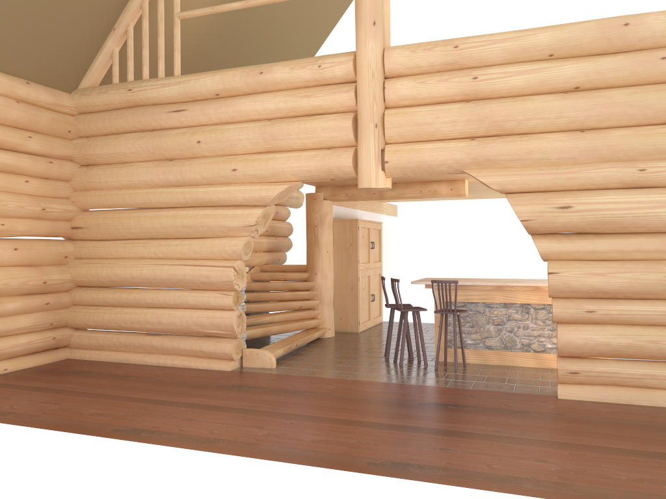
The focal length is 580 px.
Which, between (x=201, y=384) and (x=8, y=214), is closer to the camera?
(x=201, y=384)

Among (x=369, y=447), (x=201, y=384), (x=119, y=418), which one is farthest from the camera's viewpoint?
(x=201, y=384)

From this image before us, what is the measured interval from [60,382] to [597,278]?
702cm

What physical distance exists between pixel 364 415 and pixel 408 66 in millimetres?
4477

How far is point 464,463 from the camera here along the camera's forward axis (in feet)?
15.7

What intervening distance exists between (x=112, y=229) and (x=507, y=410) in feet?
21.6

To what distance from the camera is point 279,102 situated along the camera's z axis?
27.1 feet

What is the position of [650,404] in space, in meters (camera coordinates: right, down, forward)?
(3.56, 1.74, 6.47)

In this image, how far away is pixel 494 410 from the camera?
6315 millimetres

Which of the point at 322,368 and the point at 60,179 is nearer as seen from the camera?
the point at 322,368

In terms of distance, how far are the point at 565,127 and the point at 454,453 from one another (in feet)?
13.7

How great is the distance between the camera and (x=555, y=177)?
6917mm

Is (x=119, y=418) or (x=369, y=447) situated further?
(x=119, y=418)

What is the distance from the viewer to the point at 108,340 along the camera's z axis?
9317 mm

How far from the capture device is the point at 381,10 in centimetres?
770

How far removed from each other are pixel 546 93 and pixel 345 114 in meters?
2.58

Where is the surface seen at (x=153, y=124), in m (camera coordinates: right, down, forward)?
(-2.83, -1.97, 9.09)

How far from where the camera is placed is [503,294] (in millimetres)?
8728

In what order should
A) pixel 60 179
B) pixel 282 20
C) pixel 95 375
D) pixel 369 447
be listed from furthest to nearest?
pixel 282 20
pixel 60 179
pixel 95 375
pixel 369 447

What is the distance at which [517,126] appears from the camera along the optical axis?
7098mm

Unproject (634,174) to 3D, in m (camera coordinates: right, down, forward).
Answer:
(3.46, -0.86, 6.62)

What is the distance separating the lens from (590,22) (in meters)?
6.82

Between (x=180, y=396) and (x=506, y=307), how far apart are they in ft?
16.2
